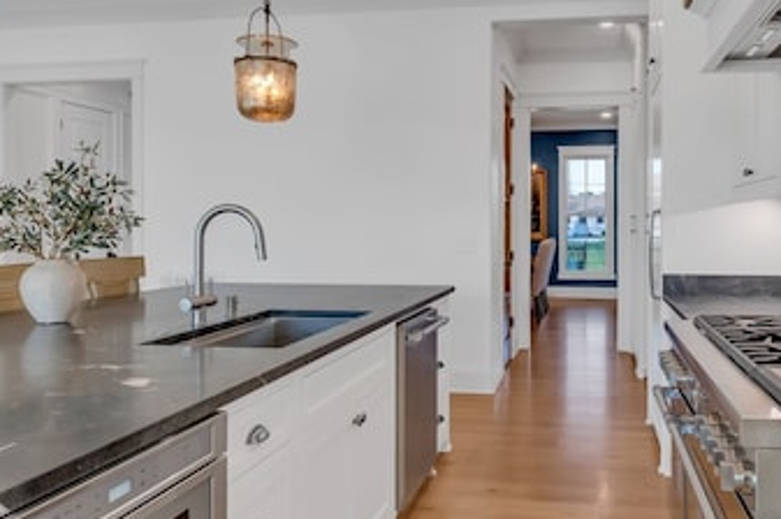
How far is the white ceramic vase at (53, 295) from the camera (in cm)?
210.2
